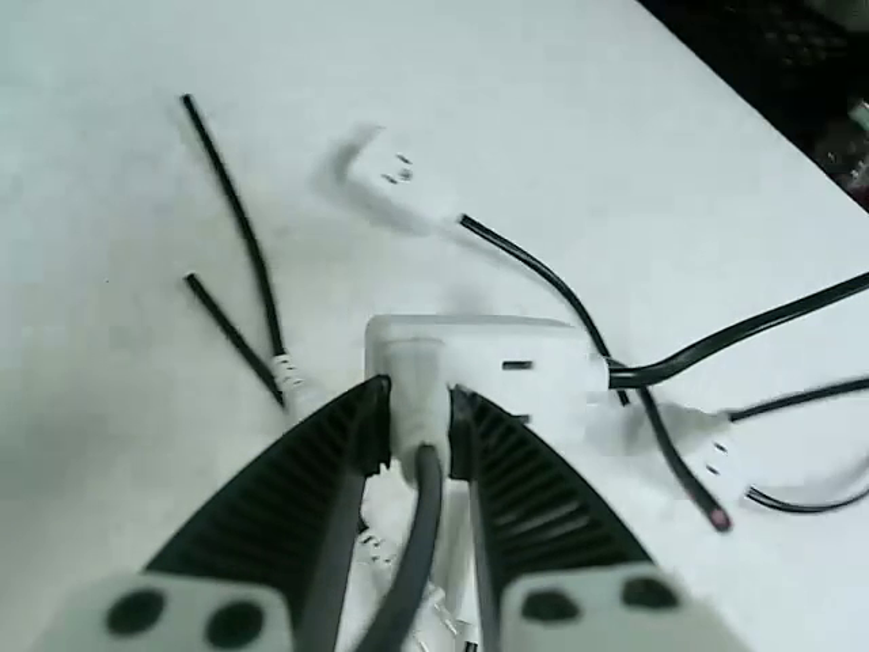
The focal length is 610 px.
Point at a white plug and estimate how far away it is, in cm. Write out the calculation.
Pixel: (402, 189)
Edge pixels: (361, 149), (437, 225)
Apparent span = sqrt((437 - 361)^2 + (225 - 149)^2) = 107 px
Physical span: about 5.1 cm
Depth = focal length * physical span / apparent span = 610 * 5.1 / 107 = 29.1 cm
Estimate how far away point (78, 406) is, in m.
0.243
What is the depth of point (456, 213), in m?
0.317
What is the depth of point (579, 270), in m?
0.328
